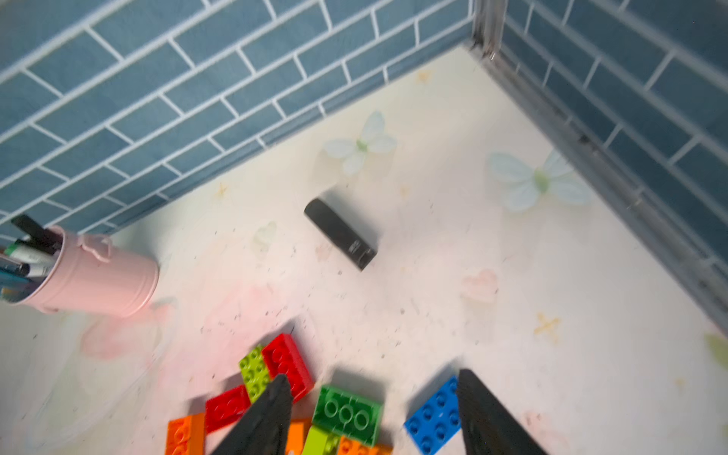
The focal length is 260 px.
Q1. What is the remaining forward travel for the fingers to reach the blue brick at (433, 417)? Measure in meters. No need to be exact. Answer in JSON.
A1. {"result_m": 0.08}

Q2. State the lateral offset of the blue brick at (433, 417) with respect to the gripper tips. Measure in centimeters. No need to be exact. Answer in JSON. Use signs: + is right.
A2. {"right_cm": 6}

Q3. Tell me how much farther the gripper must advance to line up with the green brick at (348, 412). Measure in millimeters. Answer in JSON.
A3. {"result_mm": 89}

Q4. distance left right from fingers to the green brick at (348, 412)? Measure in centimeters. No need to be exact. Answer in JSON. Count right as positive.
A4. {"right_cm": -2}

